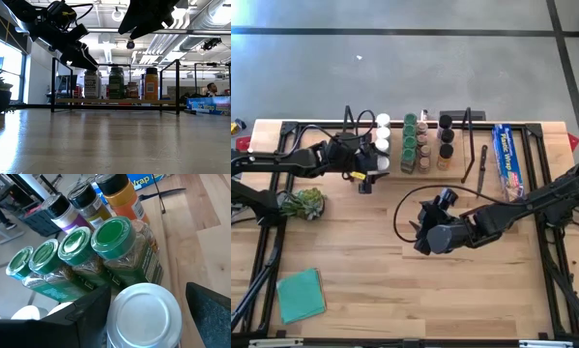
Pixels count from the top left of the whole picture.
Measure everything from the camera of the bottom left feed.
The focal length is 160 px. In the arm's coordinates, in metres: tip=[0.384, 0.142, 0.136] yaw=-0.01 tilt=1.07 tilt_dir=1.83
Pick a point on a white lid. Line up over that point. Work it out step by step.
White lid: pixel (124, 319)
Going straight down, the gripper lands at: (188, 334)
Offset right in the image ~ -0.008 m
Offset up in the image ~ -0.024 m (measured parallel to the ground, though from here the point appears above the landing spot)
Image right, in the arm's axes = (cos(yaw), sin(yaw)) = (cos(-0.01), sin(-0.01)) = (1.000, -0.010)
Image up, in the arm's axes = (-sin(yaw), cos(yaw)) = (0.010, 1.000)
Move = offset right * image right + offset up * image up = -0.008 * (1.000, -0.010) + (-0.024) * (0.010, 1.000) = (-0.008, -0.024) m
New position = tip + move = (0.384, 0.142) + (-0.008, -0.024) = (0.376, 0.118) m
Distance to move = sqrt((-0.008)**2 + (-0.024)**2) = 0.025 m
Lined up before moving (within 0.02 m)? 0.025 >= 0.02, so no
